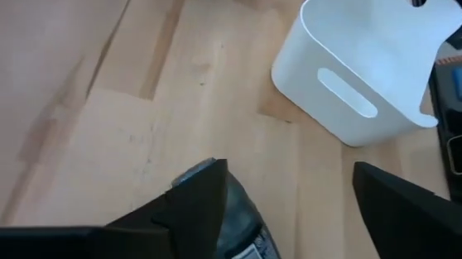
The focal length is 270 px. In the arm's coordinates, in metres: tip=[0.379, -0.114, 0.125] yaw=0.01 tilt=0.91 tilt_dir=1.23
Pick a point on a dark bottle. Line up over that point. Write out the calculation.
Dark bottle: at (247, 253)
Going straight down, the gripper lands at: (237, 205)
Offset right in the image: about 0.009 m
Offset up in the image: about -0.028 m
Image right, in the arm's axes = (cos(yaw), sin(yaw)) = (cos(0.01), sin(0.01)) = (1.000, 0.010)
Image up, in the arm's axes = (-sin(yaw), cos(yaw)) = (-0.010, 1.000)
Move = offset right * image right + offset up * image up = 0.009 * (1.000, 0.010) + (-0.028) * (-0.010, 1.000) = (0.009, -0.028) m
New position = tip + move = (0.379, -0.114) + (0.009, -0.028) = (0.388, -0.142) m
Distance to move = sqrt(0.009^2 + (-0.028)^2) = 0.029 m
Lined up already (within 0.02 m)? 0.029 >= 0.02, so no
